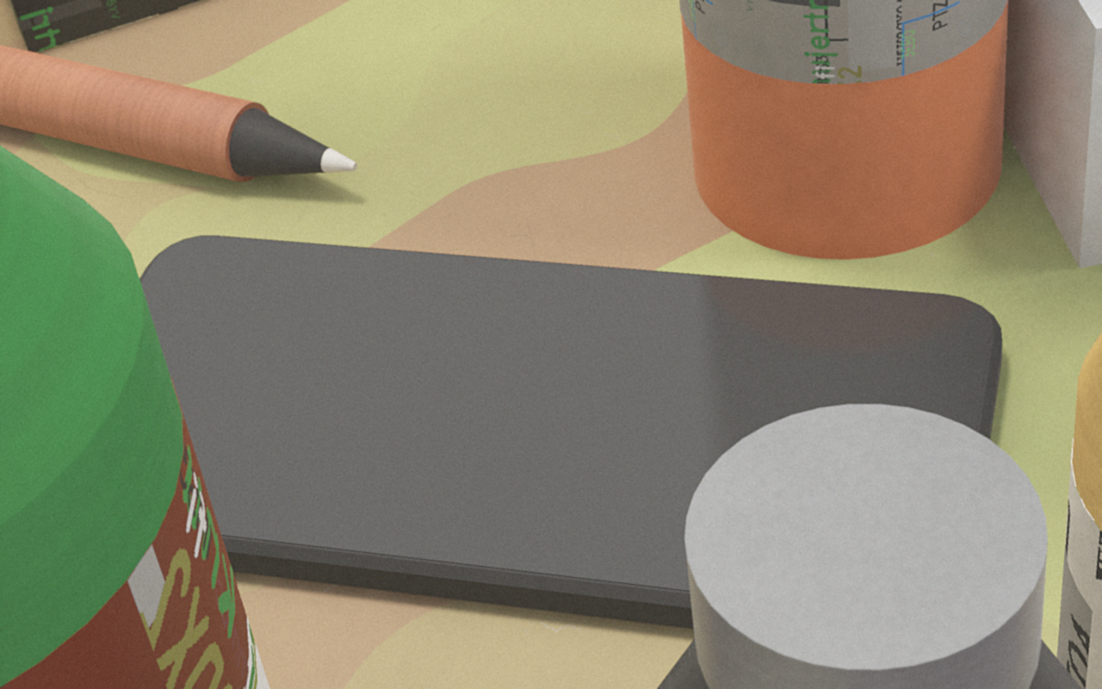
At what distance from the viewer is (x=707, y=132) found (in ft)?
1.31

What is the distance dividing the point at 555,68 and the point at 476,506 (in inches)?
5.33

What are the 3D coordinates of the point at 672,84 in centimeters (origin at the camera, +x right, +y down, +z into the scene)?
(2.5, -5.4, 44.5)

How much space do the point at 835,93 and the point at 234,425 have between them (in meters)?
0.12

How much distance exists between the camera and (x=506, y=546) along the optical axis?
0.34 m

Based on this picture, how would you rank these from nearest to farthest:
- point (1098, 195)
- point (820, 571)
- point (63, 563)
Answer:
point (820, 571) → point (63, 563) → point (1098, 195)

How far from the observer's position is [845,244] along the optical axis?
15.56 inches

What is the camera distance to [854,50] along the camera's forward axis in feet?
1.20

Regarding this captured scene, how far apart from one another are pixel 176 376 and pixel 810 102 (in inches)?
4.83

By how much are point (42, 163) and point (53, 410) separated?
26.3cm

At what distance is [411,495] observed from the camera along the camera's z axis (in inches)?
13.91

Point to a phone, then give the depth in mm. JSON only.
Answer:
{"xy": [514, 407], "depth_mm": 366}

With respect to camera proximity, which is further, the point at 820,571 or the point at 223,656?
the point at 223,656

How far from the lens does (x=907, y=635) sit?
170 millimetres

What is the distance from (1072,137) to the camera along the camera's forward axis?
37.8 cm

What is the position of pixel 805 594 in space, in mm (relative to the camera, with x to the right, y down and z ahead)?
(21, 20, 174)

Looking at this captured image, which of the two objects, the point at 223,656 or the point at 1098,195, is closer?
the point at 223,656

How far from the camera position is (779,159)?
387 mm
